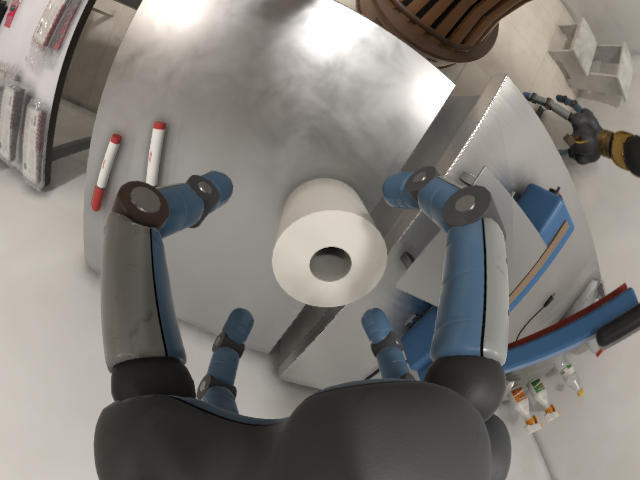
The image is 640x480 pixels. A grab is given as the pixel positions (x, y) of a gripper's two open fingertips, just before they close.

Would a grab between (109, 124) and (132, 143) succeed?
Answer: No

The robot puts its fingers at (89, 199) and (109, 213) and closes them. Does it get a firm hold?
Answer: No

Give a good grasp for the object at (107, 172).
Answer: [[97, 166], [117, 182]]

